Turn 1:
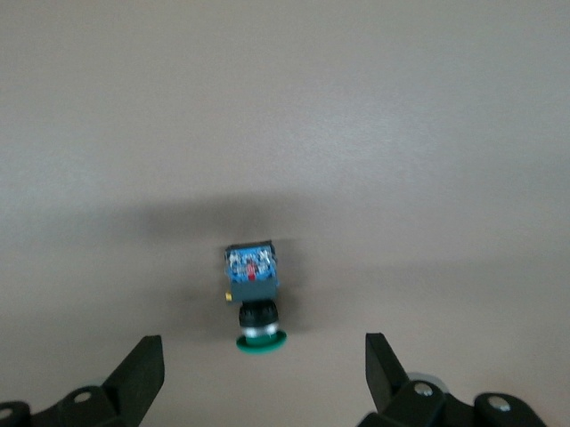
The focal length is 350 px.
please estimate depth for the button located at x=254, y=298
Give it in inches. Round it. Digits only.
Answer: 10
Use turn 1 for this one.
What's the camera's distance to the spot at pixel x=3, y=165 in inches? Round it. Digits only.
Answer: 10
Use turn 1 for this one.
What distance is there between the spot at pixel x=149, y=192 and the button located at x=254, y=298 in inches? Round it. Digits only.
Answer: 5
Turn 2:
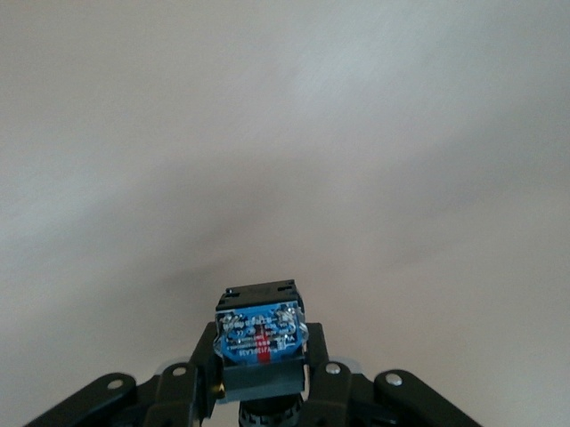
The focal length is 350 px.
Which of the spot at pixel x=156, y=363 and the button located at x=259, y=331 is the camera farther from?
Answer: spot at pixel x=156, y=363
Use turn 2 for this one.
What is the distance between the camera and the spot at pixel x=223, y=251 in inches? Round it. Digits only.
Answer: 12
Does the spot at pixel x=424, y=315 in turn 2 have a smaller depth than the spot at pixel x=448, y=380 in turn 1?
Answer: no
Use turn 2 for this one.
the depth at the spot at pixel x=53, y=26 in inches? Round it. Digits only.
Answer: 10
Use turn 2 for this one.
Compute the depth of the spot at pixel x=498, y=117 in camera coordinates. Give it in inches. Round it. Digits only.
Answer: 11
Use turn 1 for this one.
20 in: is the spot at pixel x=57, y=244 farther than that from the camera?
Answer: no
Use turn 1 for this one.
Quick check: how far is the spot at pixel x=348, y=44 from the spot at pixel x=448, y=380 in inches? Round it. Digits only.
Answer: 11
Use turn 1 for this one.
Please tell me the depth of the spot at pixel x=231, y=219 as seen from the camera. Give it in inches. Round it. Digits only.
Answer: 11
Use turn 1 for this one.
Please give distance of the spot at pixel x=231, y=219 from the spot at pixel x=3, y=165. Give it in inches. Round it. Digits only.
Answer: 7
